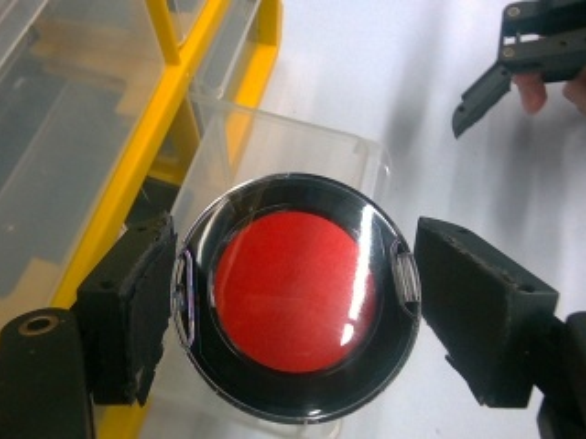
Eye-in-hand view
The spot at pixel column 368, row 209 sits 0.091 meters from the camera.
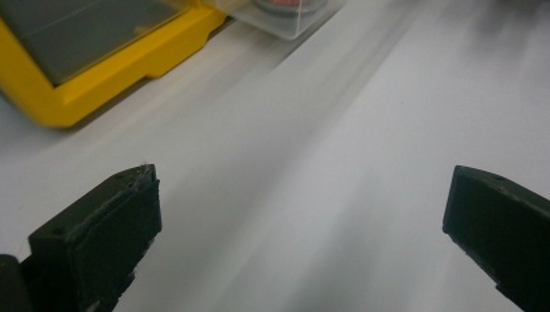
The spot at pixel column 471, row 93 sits 0.214 meters from the camera.
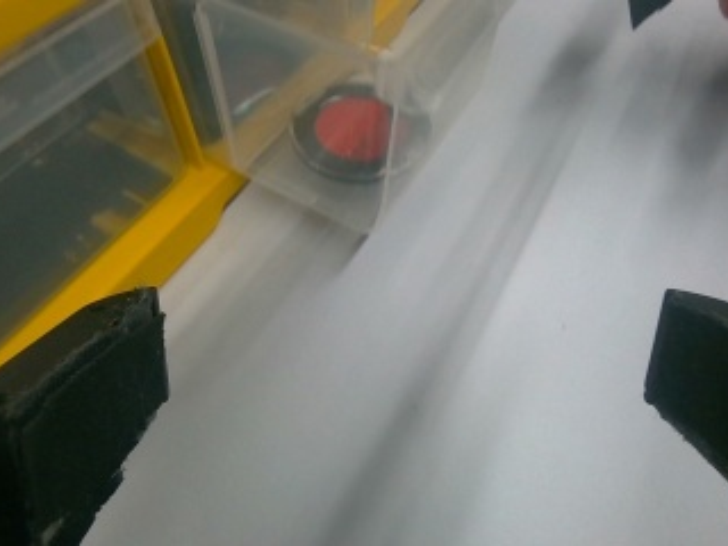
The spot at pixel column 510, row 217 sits 0.242 meters from the camera.
